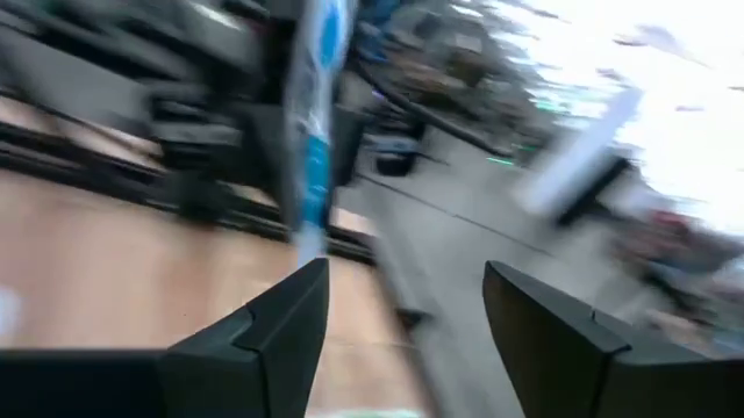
Where do I need to move, side to side and up and down, to be pointing at the held blue toothbrush at (314, 128)? I need it in inches.

1.7 to the left, 1.0 up

Please estimate how far the held blue toothbrush at (314, 128) lies ahead of the gripper tips along its pointing axis. I need it in inches. Just the number.

4.6

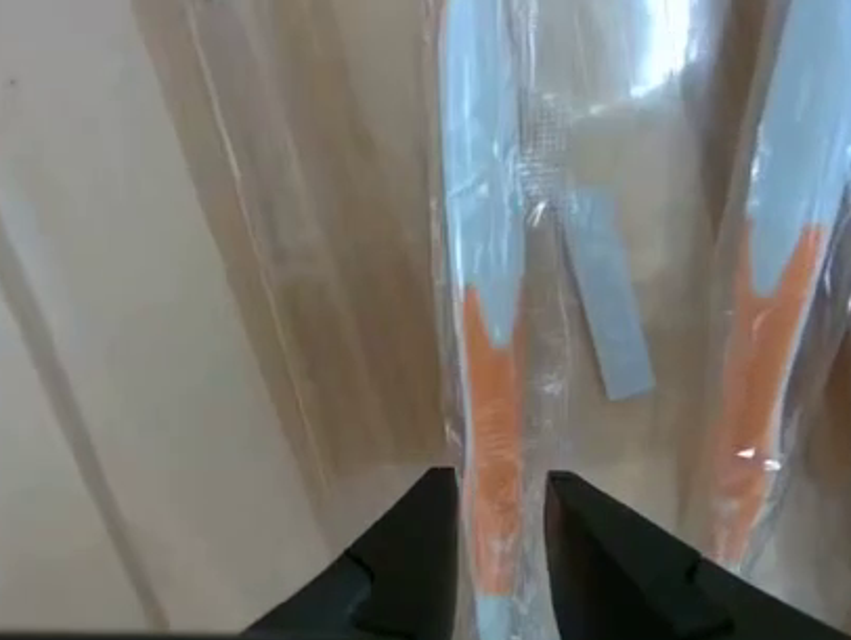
Where do I need to move, side to side and up and down, to be pointing at the orange-and-white toothbrush at (489, 359)? I need it in inches.

0.1 to the left, 0.7 up

Please estimate how far the orange-and-white toothbrush at (489, 359) lies ahead of the gripper tips along its pointing axis. I need it in inches. Just the number.

0.7

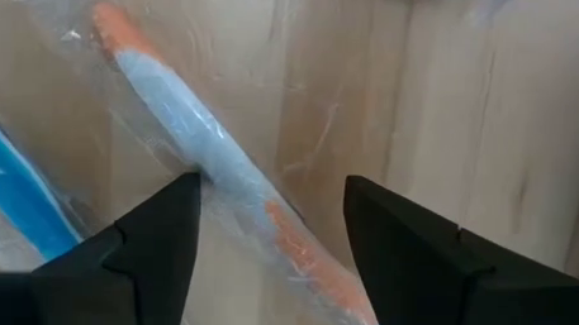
Where do I need to move, side to side and up and down, to be pointing at the orange-and-white brush at (208, 165)? I need it in inches.

0.7 to the left, 0.3 up

